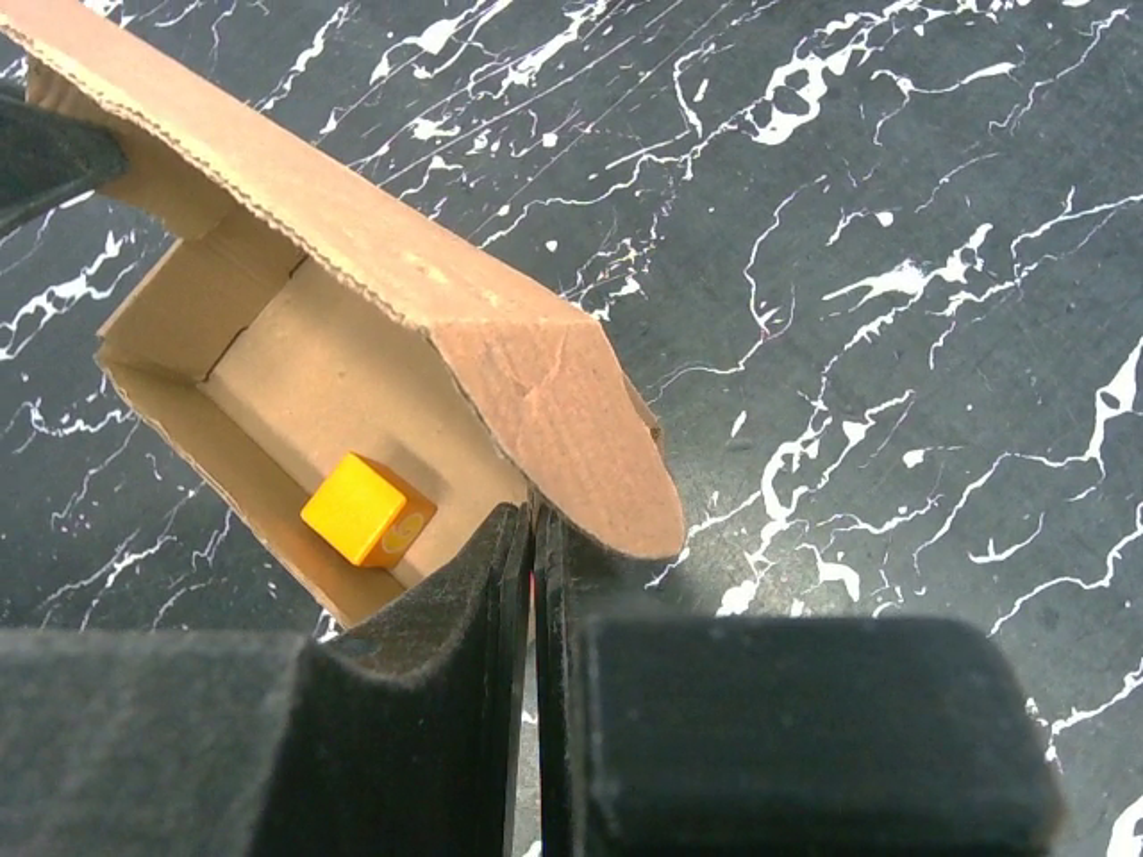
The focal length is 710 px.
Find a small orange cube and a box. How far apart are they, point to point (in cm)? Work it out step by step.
Small orange cube: pixel (363, 509), depth ≈ 23.3 cm
Box: pixel (315, 325), depth ≈ 28.6 cm
Offset across the image ≈ 7.8 cm
Depth offset = 28.6 - 23.3 = 5.3 cm
Total distance = √(offset across the image² + depth offset²) = √(7.8² + 5.3²) = 9.4 cm
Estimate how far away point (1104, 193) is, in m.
0.25
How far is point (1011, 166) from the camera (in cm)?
25.5
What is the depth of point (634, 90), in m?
0.29
